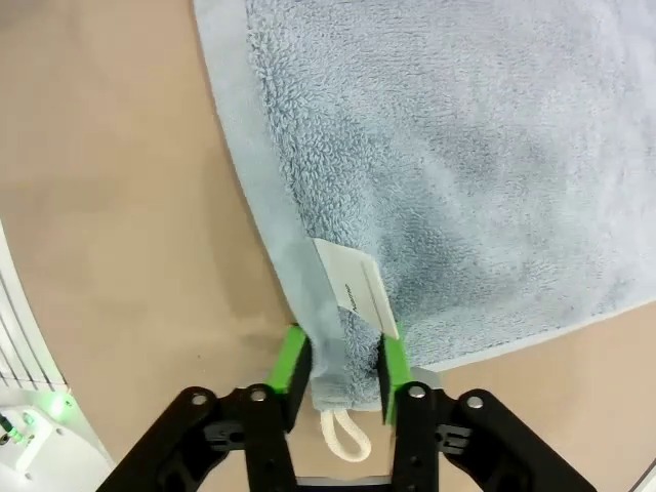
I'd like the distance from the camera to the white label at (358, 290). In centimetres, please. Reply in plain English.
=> About 13.9 centimeters.
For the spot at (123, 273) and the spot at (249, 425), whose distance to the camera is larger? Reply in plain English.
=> It would be the spot at (123, 273).
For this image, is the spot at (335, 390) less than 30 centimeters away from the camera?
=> Yes
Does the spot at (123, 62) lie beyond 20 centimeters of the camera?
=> No
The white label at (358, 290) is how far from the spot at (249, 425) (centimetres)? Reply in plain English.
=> Close to 6.7 centimeters.
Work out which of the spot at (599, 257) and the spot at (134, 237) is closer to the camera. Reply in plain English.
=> The spot at (134, 237) is nearer the lens.
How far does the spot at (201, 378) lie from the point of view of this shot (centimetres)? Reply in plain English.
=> I'd estimate 16.1 centimeters.
